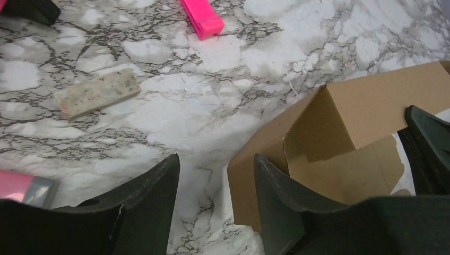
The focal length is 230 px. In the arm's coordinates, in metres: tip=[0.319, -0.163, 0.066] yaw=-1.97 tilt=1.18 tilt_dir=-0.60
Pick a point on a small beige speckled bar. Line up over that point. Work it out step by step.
Small beige speckled bar: at (97, 93)
Where the gripper would land: (190, 167)
Offset right in the image ≈ -0.074 m
Offset up in the image ≈ 0.048 m
Image right, in the arm's axes = (cos(yaw), sin(yaw)) = (cos(-1.97), sin(-1.97)) = (-0.389, -0.921)
Image up, in the arm's axes = (-sin(yaw), cos(yaw)) = (0.921, -0.389)
Move = offset right × image right + offset up × image up = -0.074 × (-0.389, -0.921) + 0.048 × (0.921, -0.389) = (0.073, 0.049) m
Target = tip + move = (0.319, -0.163) + (0.073, 0.049) = (0.392, -0.114) m
Distance to move = √(0.073² + 0.049²) = 0.088 m
Lined up before the move (within 0.02 m)? 0.088 ≥ 0.02, so no
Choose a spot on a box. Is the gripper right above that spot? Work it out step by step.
Box: at (339, 122)
Where the gripper would land: (190, 167)
Offset right in the image ≈ 0.075 m
Offset up in the image ≈ 0.024 m
Image right, in the arm's axes = (cos(yaw), sin(yaw)) = (cos(-1.97), sin(-1.97)) = (-0.389, -0.921)
Image up, in the arm's axes = (-sin(yaw), cos(yaw)) = (0.921, -0.389)
Move = offset right × image right + offset up × image up = 0.075 × (-0.389, -0.921) + 0.024 × (0.921, -0.389) = (-0.007, -0.078) m
Target = tip + move = (0.319, -0.163) + (-0.007, -0.078) = (0.312, -0.241) m
Distance to move = √((-0.007)² + (-0.078)²) = 0.078 m
Lined up (within 0.02 m)? 0.078 ≥ 0.02, so no
